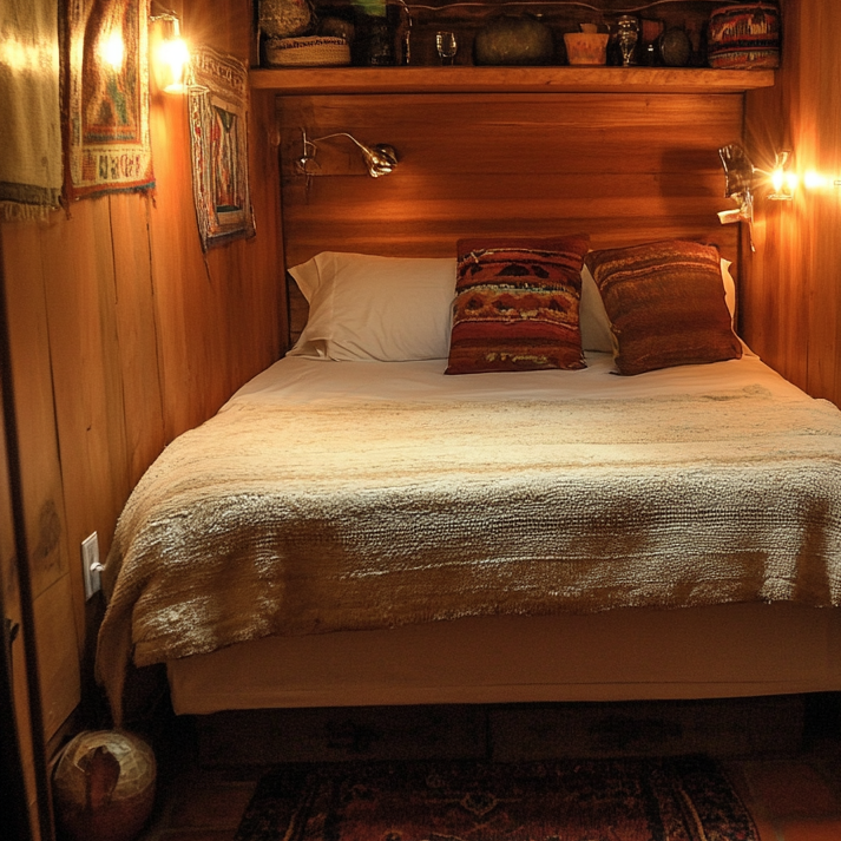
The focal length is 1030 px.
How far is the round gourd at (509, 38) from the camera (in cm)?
369.3
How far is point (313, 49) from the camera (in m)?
3.607
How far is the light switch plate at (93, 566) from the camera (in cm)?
219.1
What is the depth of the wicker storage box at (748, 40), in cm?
358.0
